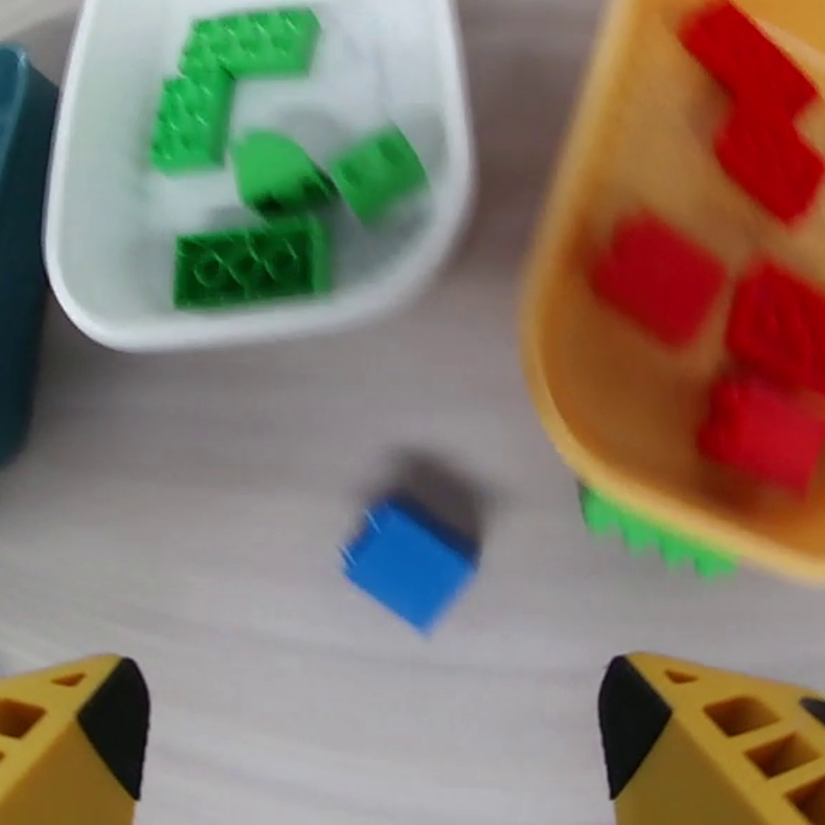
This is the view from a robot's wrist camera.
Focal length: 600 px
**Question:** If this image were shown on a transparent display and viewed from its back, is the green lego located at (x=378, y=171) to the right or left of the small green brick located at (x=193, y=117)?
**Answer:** Left

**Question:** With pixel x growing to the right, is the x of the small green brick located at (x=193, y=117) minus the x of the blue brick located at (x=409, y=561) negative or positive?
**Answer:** Negative

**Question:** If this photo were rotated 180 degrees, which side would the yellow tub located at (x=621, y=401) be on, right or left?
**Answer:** Left

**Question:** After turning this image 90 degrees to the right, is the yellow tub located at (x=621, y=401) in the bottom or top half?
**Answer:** Bottom

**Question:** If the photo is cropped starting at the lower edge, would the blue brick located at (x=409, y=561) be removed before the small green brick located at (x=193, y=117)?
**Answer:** Yes

